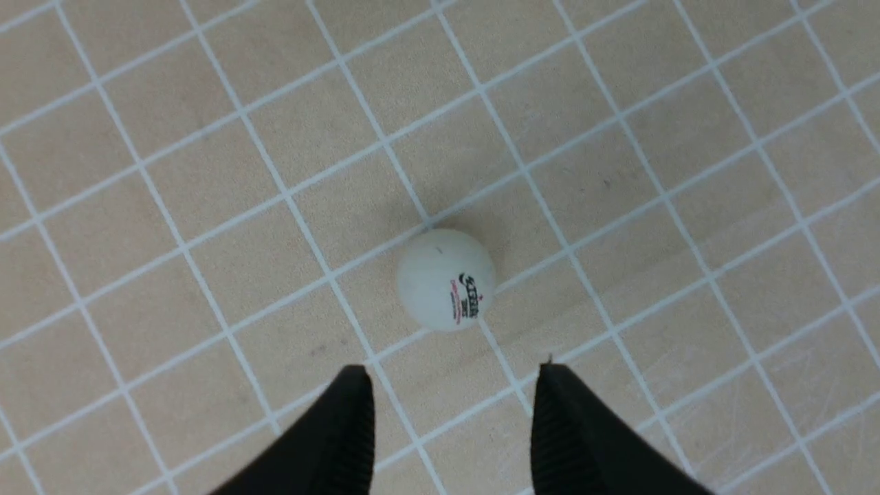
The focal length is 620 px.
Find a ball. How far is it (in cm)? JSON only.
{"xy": [444, 269], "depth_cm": 22.4}
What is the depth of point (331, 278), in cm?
26.2
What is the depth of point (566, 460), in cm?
9.4
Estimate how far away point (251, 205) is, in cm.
26.3
